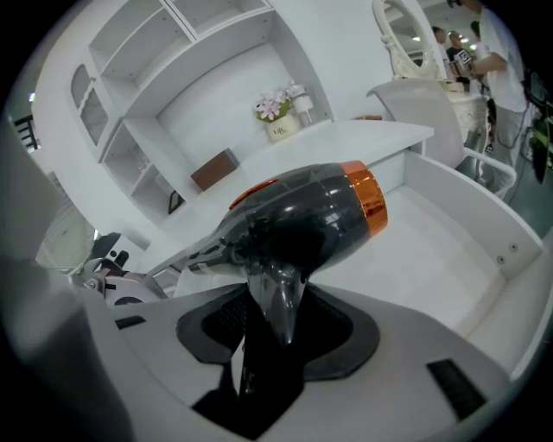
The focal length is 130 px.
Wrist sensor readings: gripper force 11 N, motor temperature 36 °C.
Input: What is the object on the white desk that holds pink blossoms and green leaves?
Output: A flower pot
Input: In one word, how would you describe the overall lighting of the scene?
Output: Bright
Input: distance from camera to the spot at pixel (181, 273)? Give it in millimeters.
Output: 247 millimetres
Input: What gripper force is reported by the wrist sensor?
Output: The reported gripper force is 11 N.
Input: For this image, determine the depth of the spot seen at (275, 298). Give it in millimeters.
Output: 80 millimetres
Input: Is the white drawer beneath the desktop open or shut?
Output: The white drawer is open.
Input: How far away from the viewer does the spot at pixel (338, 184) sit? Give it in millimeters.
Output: 76 millimetres
